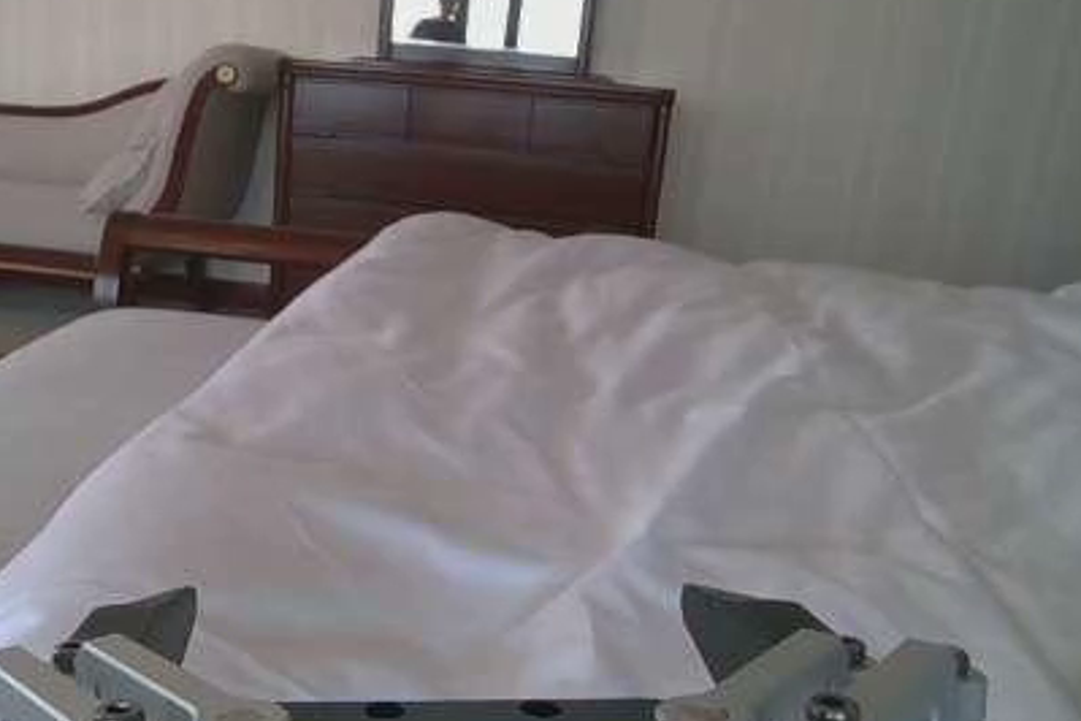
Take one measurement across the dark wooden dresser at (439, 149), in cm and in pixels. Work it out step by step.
Physical size ≈ 112.5 cm
Edge pixels: (280, 145), (662, 156)
Size in the image = √((662 − 280)² + (156 − 145)²) = 382 px
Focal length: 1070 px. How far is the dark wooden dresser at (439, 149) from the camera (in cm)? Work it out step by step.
Distance = focal length × physical size / size in the image = 1070 × 112.5 / 382 = 315.1 cm
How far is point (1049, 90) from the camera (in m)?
3.339
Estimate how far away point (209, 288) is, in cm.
378.2
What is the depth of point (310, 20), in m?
3.582
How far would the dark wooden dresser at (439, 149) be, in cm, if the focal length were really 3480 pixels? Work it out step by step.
Distance = focal length × physical size / size in the image = 3480 × 112.5 / 382 = 1024.9 cm
